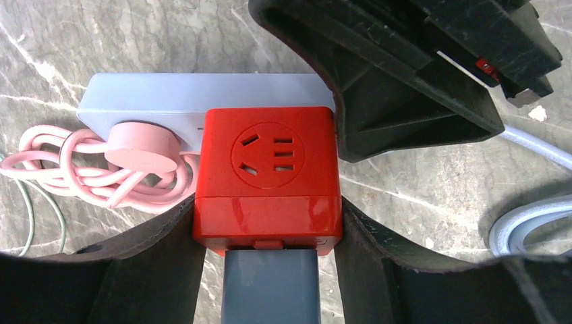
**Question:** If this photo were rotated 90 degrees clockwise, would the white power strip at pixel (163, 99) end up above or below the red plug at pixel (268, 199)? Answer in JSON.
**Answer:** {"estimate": "above"}

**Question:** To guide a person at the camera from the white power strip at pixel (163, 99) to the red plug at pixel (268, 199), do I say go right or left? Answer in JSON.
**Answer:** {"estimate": "right"}

